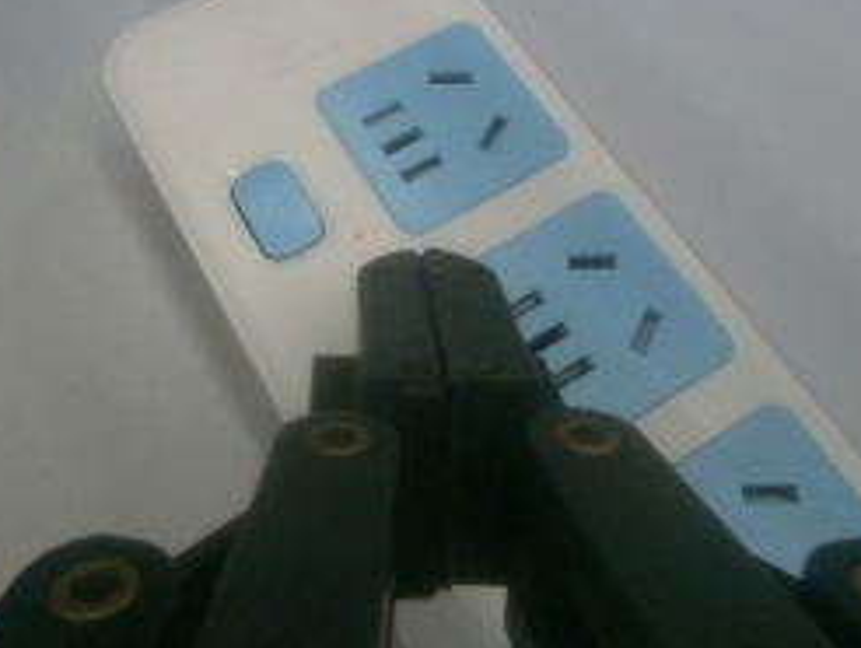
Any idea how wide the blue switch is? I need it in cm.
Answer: approximately 1.1 centimetres
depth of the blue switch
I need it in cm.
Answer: approximately 12.8 centimetres
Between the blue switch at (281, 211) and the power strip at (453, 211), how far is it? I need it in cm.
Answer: approximately 2.9 centimetres
